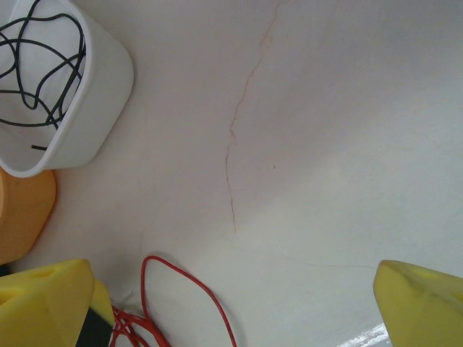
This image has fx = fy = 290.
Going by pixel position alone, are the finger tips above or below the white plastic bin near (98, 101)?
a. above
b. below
b
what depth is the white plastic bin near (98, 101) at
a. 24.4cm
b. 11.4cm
a
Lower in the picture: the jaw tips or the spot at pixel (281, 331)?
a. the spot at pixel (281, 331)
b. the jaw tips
a
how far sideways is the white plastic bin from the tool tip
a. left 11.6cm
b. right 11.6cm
a
